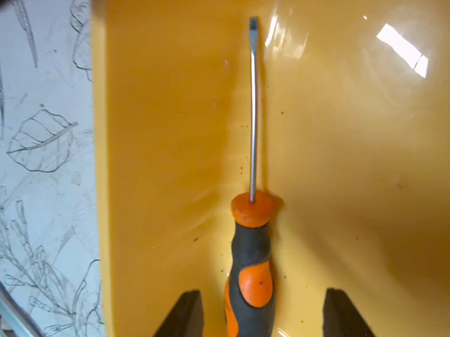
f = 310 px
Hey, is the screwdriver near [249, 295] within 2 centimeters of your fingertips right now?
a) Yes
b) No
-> b
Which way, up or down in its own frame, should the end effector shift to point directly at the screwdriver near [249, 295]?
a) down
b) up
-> a
